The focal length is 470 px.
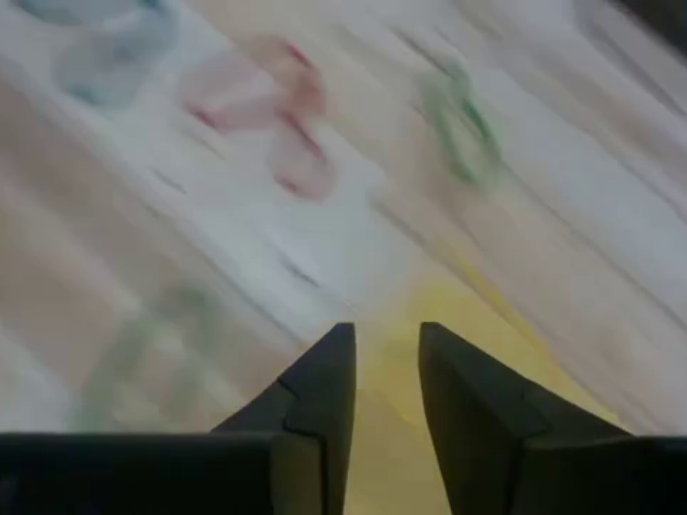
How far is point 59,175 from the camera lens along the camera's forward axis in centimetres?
21.7

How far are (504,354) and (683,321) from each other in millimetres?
115

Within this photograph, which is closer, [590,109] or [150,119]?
[150,119]

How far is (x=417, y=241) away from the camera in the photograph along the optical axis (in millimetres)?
243

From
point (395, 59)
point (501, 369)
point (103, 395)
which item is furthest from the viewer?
point (395, 59)

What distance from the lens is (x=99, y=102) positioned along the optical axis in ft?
0.758

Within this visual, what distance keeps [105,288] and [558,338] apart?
0.224 m

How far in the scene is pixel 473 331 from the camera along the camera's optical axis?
0.234 metres

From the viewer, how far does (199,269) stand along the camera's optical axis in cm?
21.7

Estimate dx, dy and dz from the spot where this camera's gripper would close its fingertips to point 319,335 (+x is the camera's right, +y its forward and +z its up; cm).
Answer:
(-2.2, 11.0, -1.7)

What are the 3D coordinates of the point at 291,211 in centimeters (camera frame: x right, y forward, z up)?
(-2.6, 23.4, 2.3)

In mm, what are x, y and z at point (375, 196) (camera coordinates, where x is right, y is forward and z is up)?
(17, 245, 32)

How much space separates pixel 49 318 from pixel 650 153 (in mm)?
345

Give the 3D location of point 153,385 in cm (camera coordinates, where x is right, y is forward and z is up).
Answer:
(-8.2, 19.9, -5.5)

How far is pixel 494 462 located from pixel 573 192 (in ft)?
0.798

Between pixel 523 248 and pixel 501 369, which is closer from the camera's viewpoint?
pixel 501 369

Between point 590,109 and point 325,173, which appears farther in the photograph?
point 590,109

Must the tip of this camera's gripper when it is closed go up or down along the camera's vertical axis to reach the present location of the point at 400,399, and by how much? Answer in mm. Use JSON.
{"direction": "down", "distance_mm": 47}

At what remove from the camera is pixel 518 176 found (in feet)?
0.874

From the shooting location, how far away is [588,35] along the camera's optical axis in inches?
12.23

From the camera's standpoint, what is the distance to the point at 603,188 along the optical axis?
0.276m

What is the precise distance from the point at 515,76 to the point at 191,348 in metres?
0.246

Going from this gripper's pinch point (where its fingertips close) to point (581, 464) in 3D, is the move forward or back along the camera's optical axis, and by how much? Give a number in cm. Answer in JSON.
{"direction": "back", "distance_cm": 6.2}

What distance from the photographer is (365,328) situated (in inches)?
8.83

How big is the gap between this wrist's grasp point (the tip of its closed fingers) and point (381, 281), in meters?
0.124

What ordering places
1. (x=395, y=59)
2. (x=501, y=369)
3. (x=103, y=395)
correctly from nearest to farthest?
(x=501, y=369), (x=103, y=395), (x=395, y=59)

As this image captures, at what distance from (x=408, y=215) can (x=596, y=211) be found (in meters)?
0.116
